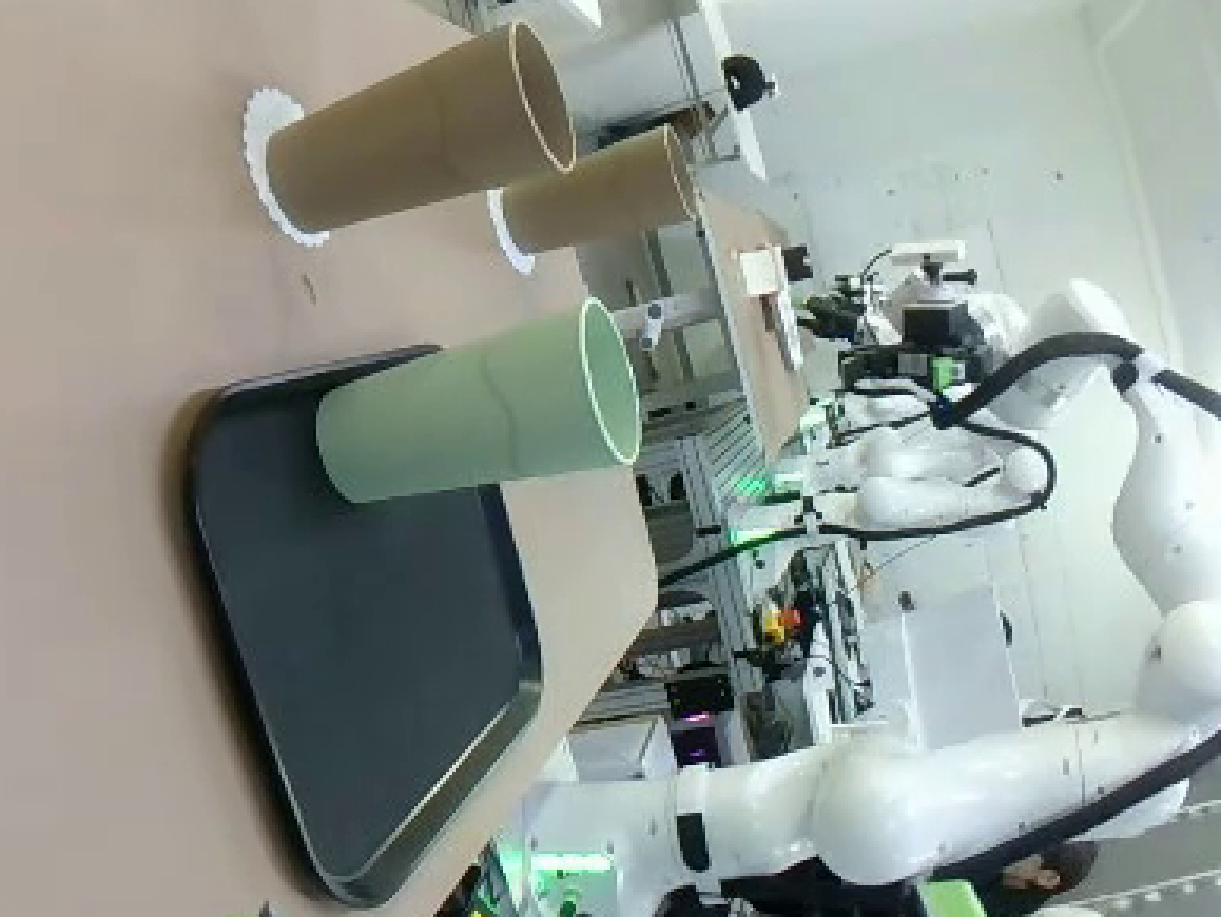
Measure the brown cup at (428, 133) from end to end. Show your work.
Real size ≈ 16.9 cm
Edges: (272, 186), (560, 90)
Size in the image = √((560 − 272)² + (186 − 90)²) = 304 px
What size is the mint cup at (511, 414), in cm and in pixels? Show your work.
Real size ≈ 17.0 cm
Edges: (331, 475), (631, 375)
Size in the image = √((631 − 331)² + (475 − 375)²) = 316 px
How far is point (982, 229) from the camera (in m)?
4.974
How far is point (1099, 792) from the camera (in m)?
0.940
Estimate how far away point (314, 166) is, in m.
0.599
